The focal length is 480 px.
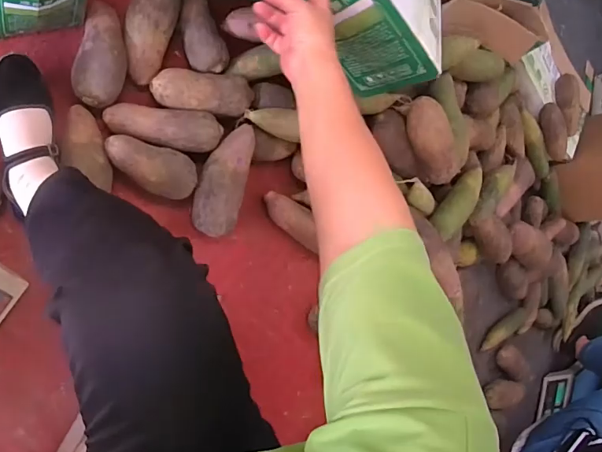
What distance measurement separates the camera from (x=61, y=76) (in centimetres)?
64.2

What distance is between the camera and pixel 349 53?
0.605 metres

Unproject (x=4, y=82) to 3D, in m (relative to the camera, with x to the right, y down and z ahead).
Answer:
(-0.371, -0.184, 0.510)

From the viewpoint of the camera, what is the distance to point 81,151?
599mm

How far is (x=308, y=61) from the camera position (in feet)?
1.449

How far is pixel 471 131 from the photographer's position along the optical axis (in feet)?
2.908

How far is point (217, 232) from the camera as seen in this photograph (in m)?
0.729

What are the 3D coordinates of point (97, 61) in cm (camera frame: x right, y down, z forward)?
(-27.8, -23.2, 60.5)

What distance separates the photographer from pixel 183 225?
75.1cm

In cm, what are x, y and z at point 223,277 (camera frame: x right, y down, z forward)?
(-12.4, 8.3, 77.7)

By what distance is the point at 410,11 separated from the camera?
21.91 inches

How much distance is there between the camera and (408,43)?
57.5cm
